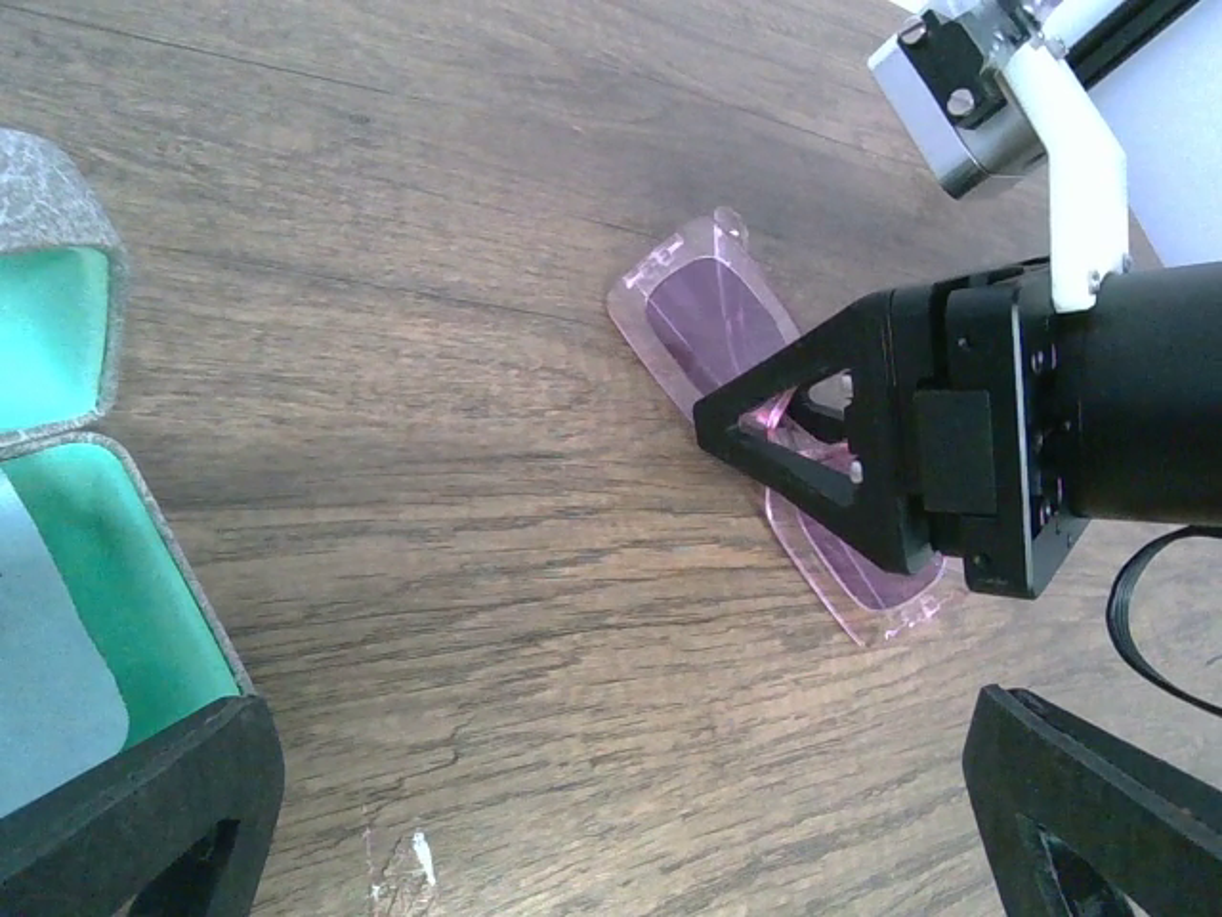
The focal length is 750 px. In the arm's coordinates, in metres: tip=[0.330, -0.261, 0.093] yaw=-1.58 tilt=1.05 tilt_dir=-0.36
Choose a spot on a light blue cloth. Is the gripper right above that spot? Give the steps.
Light blue cloth: at (62, 702)
Spot straight below the gripper: (425, 798)
Error right in the picture ≈ -0.067 m
Error up in the picture ≈ 0.011 m
Picture right, in the arm's axes = (cos(yaw), sin(yaw)) = (cos(-1.58), sin(-1.58)) = (-0.009, -1.000)
Picture up, in the arm's axes = (-sin(yaw), cos(yaw)) = (1.000, -0.009)
Move = error right × picture right + error up × picture up = -0.067 × (-0.009, -1.000) + 0.011 × (1.000, -0.009) = (0.012, 0.067) m
New position = tip + move = (0.330, -0.261) + (0.012, 0.067) = (0.342, -0.194) m
Length of the move = √(0.012² + 0.067²) = 0.068 m
Lined up (within 0.02 m)? 0.068 ≥ 0.02, so no
